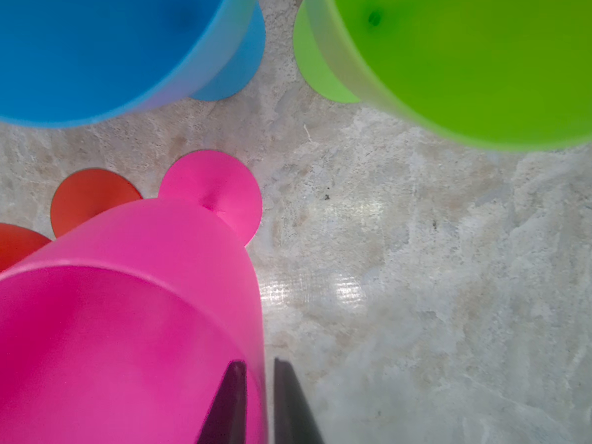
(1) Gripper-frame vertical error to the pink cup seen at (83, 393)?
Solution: 3.0 centimeters down.
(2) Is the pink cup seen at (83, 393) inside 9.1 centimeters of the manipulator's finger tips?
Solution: Yes.
